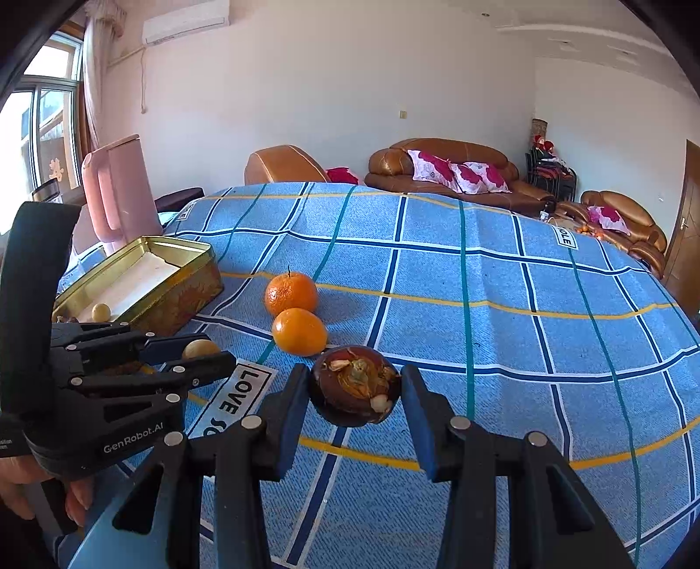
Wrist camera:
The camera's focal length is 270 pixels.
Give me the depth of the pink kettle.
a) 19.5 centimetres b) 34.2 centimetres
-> b
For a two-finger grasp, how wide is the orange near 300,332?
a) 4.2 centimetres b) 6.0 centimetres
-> a
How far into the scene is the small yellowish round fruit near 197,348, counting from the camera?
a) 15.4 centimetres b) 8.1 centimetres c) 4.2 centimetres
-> a
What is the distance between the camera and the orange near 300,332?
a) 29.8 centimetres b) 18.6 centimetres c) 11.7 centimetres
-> b
